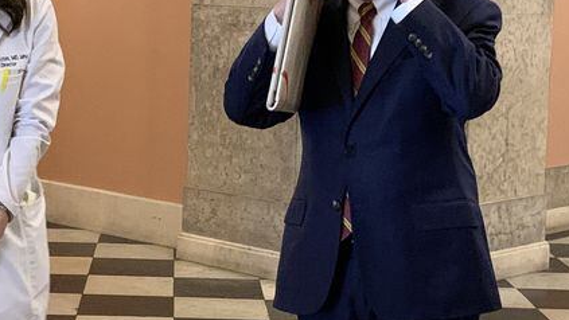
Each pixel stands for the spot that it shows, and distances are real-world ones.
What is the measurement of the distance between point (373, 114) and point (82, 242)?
5214 mm

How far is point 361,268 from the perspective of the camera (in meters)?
2.87

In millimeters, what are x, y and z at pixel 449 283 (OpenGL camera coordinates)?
(346, -258, -2876)

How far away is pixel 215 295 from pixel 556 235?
9.53 feet

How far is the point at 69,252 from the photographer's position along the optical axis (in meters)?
7.59

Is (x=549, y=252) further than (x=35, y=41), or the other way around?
(x=549, y=252)

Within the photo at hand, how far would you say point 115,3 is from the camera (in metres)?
8.06

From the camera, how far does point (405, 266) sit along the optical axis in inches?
111

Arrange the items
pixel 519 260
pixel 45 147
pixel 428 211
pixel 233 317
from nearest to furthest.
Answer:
pixel 428 211 < pixel 45 147 < pixel 233 317 < pixel 519 260

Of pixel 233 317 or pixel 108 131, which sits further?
pixel 108 131

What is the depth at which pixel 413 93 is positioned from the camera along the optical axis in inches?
112

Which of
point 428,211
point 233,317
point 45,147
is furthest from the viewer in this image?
point 233,317

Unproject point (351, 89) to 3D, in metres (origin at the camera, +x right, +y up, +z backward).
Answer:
(0.14, 0.15, -2.90)

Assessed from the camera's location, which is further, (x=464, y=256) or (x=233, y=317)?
(x=233, y=317)

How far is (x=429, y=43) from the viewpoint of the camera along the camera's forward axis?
2.74 m

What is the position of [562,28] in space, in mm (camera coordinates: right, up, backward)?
(1792, 846, -8857)

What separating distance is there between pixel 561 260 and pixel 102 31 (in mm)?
3009

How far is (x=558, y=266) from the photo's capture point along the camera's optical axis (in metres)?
7.72

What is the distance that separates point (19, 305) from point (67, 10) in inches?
205

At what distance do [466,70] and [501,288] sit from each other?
177 inches

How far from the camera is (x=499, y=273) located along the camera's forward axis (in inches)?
288

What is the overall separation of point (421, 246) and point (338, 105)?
0.35 meters

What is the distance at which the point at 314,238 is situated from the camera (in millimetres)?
2935
